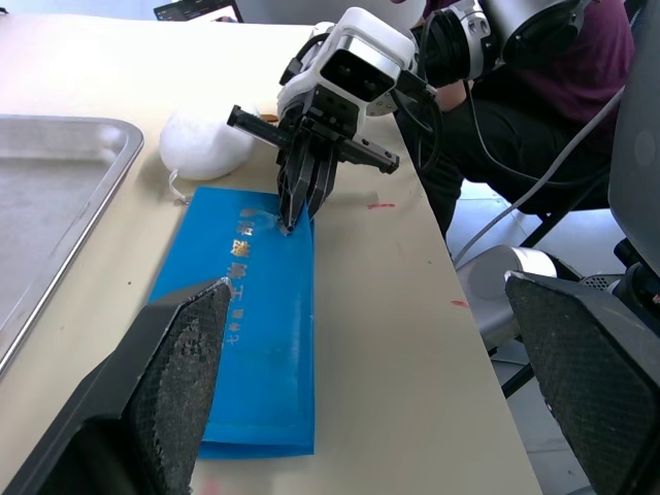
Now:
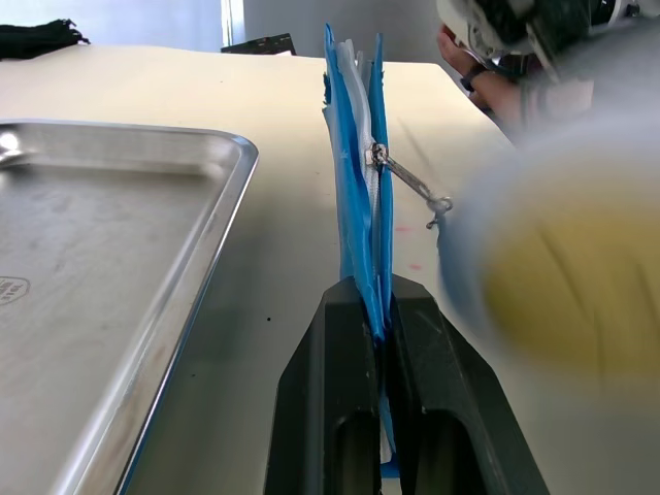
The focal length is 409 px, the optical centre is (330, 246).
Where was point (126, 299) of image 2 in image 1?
[18, 273]
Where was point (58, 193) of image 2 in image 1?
out of view
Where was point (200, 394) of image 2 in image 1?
[63, 340]
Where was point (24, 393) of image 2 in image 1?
out of view
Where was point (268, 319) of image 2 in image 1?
[129, 282]
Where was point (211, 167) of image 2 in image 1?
[106, 153]
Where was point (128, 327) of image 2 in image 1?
[16, 295]
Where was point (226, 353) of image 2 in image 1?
[89, 310]
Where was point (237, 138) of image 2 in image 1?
[127, 126]
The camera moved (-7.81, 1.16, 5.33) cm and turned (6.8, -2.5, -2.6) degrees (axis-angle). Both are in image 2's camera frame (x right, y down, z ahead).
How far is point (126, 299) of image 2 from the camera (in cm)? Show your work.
Match in image 1: (18, 273)
Lens distortion: small
Corrected for the turn = (18, 273) rotated by (-6.8, 2.5, 2.6) degrees = (40, 307)
Disparity in x = 40 - 126 = -86 px
Pixels from centre = 40 - 330 = -290 px
Depth = (focal length · move right - pixels from centre · move ahead) / disparity = (409 · (-7.81) - (-290) · 5.33) / (-86) = (-3194.29 - (-1545.7)) / (-86) = -1648.59 / (-86) = 19.2 cm
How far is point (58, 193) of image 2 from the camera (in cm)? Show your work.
Match in image 1: out of view, so can't triangulate
Depth ≈ 25.9 cm
